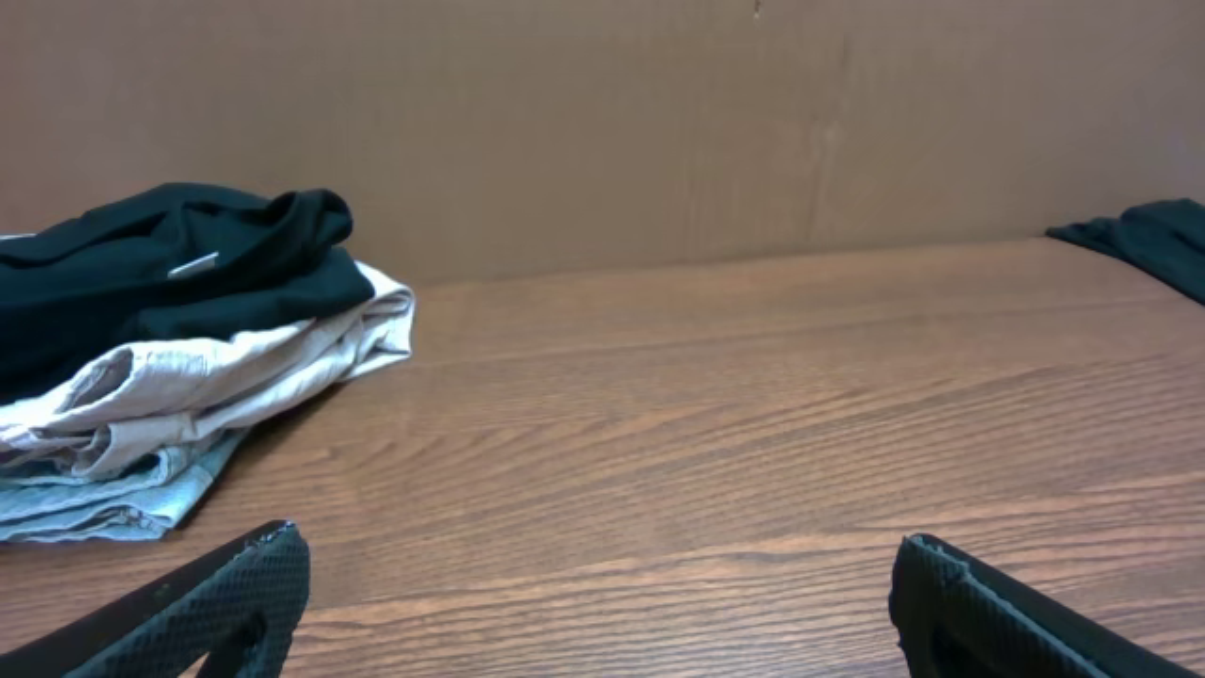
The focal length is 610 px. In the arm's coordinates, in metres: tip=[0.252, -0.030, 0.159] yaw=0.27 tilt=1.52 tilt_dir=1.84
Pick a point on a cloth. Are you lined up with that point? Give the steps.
Cloth: pixel (160, 394)
Spot straight below the gripper: below the picture
Gap right in the picture ≈ -0.209 m
Gap up in the picture ≈ 0.172 m
Picture right, in the arm's axes = (cos(yaw), sin(yaw)) = (cos(0.27), sin(0.27)) = (0.964, 0.267)
Picture up, in the arm's axes = (-sin(yaw), cos(yaw)) = (-0.267, 0.964)
Move = gap right × picture right + gap up × picture up = -0.209 × (0.964, 0.267) + 0.172 × (-0.267, 0.964) = (-0.247, 0.110) m
Goal = tip + move = (0.252, -0.030) + (-0.247, 0.110) = (0.005, 0.080) m
Length of the move = √((-0.247)² + 0.110²) = 0.270 m
Lined up (within 0.02 m)? 0.270 ≥ 0.02, so no
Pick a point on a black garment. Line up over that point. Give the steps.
Black garment: pixel (89, 294)
Spot straight below the gripper: below the picture
Gap right in the picture ≈ -0.266 m
Gap up in the picture ≈ 0.219 m
Picture right, in the arm's axes = (cos(yaw), sin(yaw)) = (cos(0.27), sin(0.27)) = (0.964, 0.267)
Picture up, in the arm's axes = (-sin(yaw), cos(yaw)) = (-0.267, 0.964)
Move = gap right × picture right + gap up × picture up = -0.266 × (0.964, 0.267) + 0.219 × (-0.267, 0.964) = (-0.315, 0.140) m
Goal = tip + move = (0.252, -0.030) + (-0.315, 0.140) = (-0.063, 0.110) m
Length of the move = √((-0.315)² + 0.140²) = 0.345 m
Lined up before moving (within 0.02 m)? 0.345 ≥ 0.02, so no
